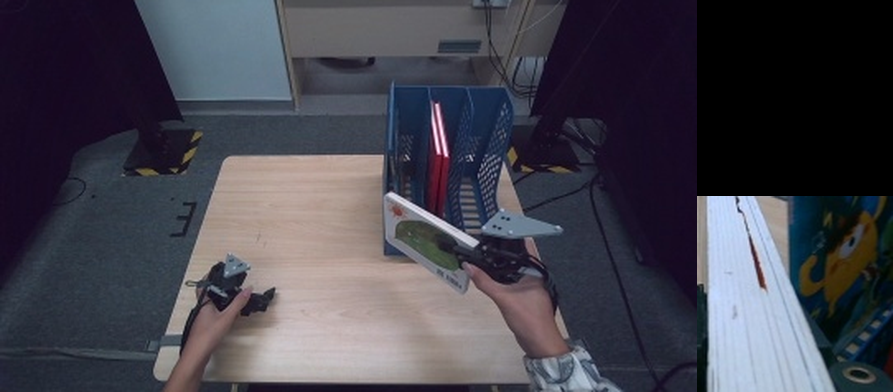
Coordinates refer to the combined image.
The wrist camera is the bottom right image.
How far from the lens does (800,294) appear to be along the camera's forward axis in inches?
11.21

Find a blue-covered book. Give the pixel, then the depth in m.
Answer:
[839, 217], 0.286 m

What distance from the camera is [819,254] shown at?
28.3 cm

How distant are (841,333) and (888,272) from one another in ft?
0.28

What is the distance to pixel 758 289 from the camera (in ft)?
0.30

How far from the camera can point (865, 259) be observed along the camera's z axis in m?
0.35

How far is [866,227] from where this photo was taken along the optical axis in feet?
1.08

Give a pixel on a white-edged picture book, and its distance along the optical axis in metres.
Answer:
(748, 326), 0.078 metres

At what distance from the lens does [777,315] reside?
0.277 feet

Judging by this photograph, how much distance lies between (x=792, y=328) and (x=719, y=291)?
0.02m

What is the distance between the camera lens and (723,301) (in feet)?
0.28

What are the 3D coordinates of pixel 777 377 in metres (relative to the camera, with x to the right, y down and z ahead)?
(-0.003, 0.015, 0.068)

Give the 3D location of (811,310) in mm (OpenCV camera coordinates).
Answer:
(11, 13, 306)

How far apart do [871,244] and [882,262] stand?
4.1 centimetres

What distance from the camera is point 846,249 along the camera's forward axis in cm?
31.5

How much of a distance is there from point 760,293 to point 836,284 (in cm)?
23.7
